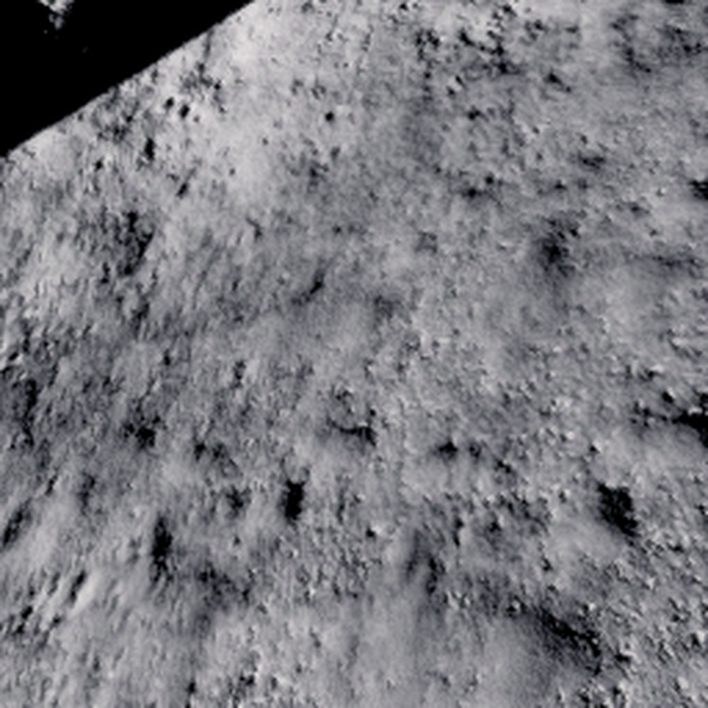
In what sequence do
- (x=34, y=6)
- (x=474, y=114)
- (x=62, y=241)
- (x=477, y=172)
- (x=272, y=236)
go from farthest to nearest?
(x=34, y=6), (x=62, y=241), (x=272, y=236), (x=474, y=114), (x=477, y=172)

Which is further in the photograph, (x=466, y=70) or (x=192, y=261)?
(x=192, y=261)

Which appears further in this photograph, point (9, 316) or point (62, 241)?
point (62, 241)

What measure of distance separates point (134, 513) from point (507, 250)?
582 centimetres

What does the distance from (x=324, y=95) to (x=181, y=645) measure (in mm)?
11954

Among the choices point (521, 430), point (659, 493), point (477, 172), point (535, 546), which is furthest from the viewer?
point (477, 172)

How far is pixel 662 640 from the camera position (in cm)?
638

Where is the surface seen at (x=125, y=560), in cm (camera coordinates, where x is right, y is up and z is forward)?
(-263, -243, 1145)

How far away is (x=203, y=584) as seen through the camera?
10246mm

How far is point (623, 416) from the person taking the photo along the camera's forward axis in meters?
8.04

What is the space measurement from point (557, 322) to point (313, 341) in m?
3.91

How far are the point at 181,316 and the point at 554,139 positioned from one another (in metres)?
6.79

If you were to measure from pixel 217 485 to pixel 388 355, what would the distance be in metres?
2.62

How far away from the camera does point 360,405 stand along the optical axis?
10.8 m

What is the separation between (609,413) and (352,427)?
11.1ft

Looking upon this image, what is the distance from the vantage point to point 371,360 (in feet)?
36.8

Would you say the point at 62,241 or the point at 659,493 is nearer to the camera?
the point at 659,493

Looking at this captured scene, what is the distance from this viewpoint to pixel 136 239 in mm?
18394

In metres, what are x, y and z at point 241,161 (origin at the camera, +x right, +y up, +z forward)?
(-2.13, 3.91, 18.21)

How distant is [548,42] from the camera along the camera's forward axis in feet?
47.0

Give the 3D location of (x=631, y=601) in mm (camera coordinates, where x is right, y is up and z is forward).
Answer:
(2189, -1920, 6757)

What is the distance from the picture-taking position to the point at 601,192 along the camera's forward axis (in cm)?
1064

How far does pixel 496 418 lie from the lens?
9.14m
